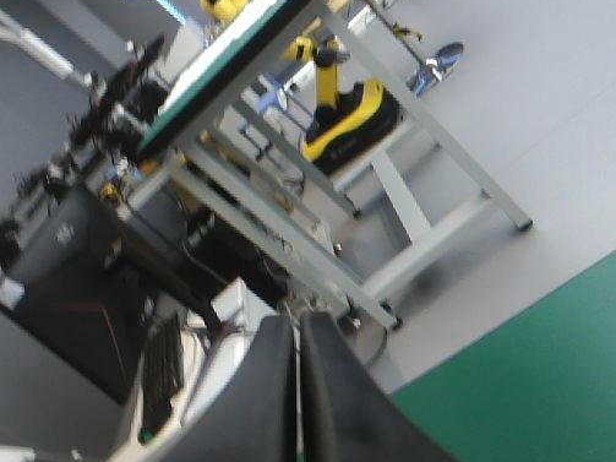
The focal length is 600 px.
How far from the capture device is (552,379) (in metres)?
0.553

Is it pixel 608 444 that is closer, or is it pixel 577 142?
pixel 608 444

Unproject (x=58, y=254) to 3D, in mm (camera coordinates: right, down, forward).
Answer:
(-671, 62, 1622)

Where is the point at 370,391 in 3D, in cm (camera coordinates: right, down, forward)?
(0.9, 2.3, 8.8)

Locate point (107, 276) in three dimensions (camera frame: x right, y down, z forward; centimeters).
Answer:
(-56.4, 12.7, 169.9)

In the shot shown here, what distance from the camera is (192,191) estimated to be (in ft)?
7.311

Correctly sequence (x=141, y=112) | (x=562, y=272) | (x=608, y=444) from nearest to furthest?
1. (x=608, y=444)
2. (x=562, y=272)
3. (x=141, y=112)

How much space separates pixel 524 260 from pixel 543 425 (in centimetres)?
147.0

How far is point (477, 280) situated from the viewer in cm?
201.8

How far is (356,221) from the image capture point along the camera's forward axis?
3033 millimetres

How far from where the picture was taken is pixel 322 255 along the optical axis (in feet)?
7.005

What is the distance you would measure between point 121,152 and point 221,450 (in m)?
2.325

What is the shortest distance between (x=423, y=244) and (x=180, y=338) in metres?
1.172

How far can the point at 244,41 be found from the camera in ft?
6.140

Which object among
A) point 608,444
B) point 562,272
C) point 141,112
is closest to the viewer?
point 608,444

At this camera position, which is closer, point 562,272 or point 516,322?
point 516,322

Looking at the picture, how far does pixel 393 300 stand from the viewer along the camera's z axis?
7.414ft

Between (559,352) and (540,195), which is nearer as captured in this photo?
(559,352)

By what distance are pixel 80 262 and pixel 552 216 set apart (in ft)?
4.738

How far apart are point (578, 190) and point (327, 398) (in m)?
2.069

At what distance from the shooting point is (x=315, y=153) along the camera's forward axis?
2.749m

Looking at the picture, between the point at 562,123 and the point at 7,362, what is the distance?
2.448 metres

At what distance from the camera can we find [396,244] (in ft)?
8.525
